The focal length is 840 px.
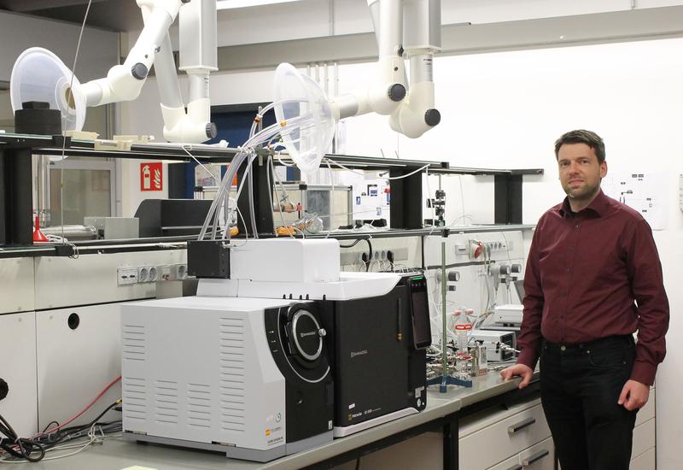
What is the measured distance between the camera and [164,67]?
2.78m

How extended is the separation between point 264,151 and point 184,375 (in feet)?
2.80

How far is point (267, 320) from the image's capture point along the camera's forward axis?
79.0 inches

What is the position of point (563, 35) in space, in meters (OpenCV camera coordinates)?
(1.14, -1.02, 4.34)

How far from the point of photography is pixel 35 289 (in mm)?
2225

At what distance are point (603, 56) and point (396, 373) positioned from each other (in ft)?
8.84

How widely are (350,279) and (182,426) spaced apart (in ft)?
1.90

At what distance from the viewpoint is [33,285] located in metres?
2.22

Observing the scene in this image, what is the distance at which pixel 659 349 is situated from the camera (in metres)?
2.69

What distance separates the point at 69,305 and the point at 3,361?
237mm

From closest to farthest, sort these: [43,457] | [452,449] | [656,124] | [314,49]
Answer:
[43,457] → [452,449] → [656,124] → [314,49]

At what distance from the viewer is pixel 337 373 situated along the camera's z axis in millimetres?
2174

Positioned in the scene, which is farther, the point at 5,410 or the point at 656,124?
the point at 656,124

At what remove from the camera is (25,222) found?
2223mm

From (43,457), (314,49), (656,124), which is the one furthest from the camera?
(314,49)

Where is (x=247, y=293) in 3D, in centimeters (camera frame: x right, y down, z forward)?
(-25, 16, 225)

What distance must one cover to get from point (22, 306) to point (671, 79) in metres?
3.34

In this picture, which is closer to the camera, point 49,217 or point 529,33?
point 49,217

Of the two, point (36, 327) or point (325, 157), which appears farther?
point (325, 157)

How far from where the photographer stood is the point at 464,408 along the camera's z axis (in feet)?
9.45

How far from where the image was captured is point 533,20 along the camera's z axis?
4418mm

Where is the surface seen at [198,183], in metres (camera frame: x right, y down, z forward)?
(-1.01, -0.37, 5.98)

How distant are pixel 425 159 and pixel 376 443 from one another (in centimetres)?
289
